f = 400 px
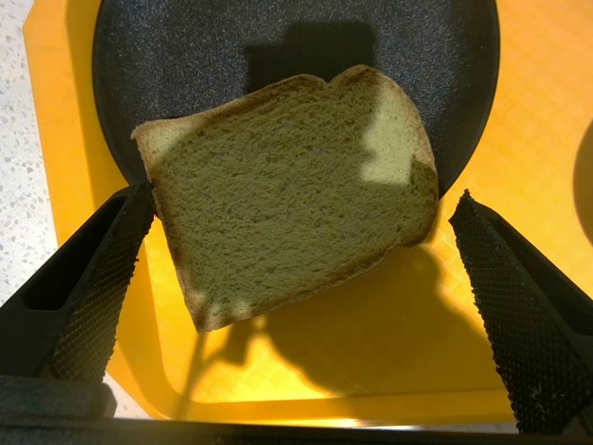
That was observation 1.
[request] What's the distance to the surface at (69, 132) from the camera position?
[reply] 7.7 inches
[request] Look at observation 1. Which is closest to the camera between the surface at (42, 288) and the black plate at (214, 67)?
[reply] The surface at (42, 288)
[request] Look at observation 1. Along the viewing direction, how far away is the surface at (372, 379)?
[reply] 9.3 inches
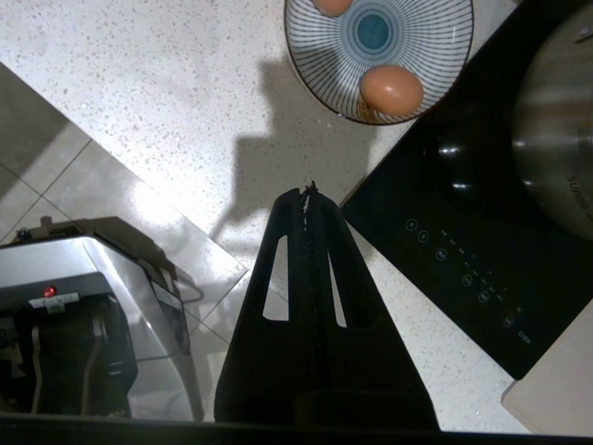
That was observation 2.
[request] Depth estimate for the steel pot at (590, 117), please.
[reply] 13.0 inches
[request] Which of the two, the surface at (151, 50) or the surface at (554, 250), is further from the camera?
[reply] The surface at (554, 250)
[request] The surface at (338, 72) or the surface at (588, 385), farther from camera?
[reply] The surface at (588, 385)
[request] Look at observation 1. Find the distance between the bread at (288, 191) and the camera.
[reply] 7.5 inches
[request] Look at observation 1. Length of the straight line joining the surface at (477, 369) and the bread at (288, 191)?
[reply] 6.0 inches
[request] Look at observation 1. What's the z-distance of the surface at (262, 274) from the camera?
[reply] 7.5 inches
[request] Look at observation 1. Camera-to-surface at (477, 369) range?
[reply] 9.3 inches
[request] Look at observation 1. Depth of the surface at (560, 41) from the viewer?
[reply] 8.5 inches
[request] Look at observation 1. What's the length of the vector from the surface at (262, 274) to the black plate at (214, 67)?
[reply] 4.5 inches
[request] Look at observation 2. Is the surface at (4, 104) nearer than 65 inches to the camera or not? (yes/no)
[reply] Yes
